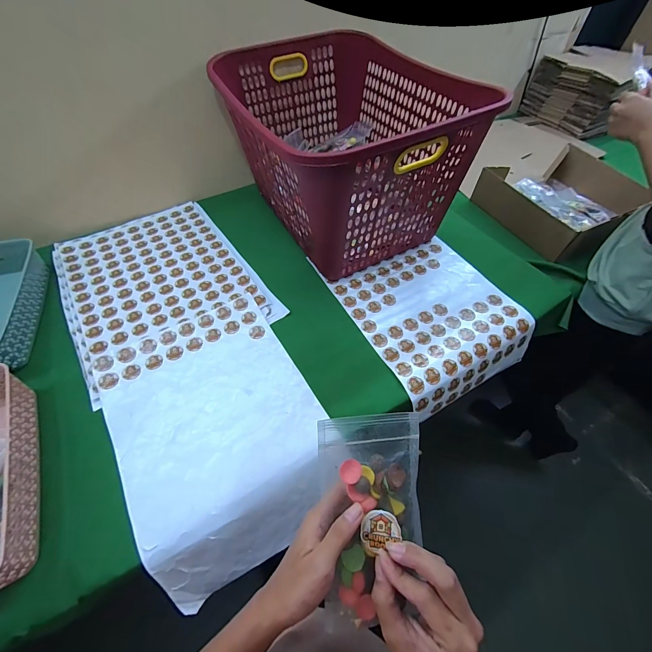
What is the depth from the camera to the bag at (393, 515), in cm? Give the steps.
Edges: (367, 415), (372, 626)
Physical size parallel to the image plane ≈ 18.1 cm
Size in the image = sqrt((372 - 367)^2 + (626 - 415)^2) = 211 px
Focal length ≈ 310 px
Depth = focal length * physical size / size in the image = 310 * 18.1 / 211 = 26.6 cm
